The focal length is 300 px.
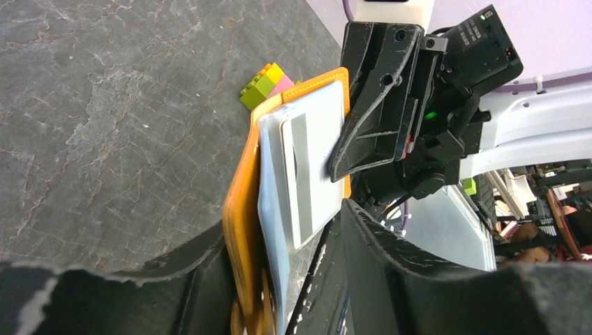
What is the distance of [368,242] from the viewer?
9.0cm

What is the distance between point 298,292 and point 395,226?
0.829 feet

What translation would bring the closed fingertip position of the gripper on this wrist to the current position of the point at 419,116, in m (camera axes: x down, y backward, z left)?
(-0.059, -0.090, -0.096)

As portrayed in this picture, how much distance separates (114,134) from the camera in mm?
244

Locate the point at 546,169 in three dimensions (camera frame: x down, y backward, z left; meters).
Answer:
(0.003, -1.152, -0.950)

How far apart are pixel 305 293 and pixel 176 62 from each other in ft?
0.92

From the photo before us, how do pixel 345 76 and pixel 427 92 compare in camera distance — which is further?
pixel 427 92

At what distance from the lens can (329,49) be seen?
0.59 metres

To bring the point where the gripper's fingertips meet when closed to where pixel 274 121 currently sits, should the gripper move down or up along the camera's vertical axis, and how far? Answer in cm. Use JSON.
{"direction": "up", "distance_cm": 4.1}

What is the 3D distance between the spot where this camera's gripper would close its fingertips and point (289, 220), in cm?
2.7

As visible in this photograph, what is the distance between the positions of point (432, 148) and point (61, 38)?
36.5cm

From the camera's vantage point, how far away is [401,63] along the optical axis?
0.678ft

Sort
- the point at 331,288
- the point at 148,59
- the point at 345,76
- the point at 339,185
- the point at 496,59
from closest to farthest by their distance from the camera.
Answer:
the point at 345,76 → the point at 339,185 → the point at 496,59 → the point at 148,59 → the point at 331,288

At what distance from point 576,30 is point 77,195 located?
75.7 cm

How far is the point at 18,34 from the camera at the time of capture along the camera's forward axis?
0.22 metres

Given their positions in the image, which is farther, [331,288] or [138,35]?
[331,288]

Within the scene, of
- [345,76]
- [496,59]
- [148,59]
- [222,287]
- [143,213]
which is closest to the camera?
[222,287]

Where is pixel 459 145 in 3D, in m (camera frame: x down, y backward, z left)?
(-0.025, -0.327, -0.172)

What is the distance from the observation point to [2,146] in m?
0.19

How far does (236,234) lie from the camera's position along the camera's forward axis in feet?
0.30

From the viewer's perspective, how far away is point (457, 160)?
370 mm

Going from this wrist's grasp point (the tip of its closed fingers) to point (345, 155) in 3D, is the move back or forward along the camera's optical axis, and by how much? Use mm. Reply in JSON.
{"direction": "forward", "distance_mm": 47}

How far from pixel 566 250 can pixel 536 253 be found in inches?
8.63

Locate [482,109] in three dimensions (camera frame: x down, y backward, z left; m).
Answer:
(-0.063, -0.320, -0.195)

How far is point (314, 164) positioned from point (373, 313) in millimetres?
107

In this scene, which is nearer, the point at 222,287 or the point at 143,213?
the point at 222,287

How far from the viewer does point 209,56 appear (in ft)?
1.16
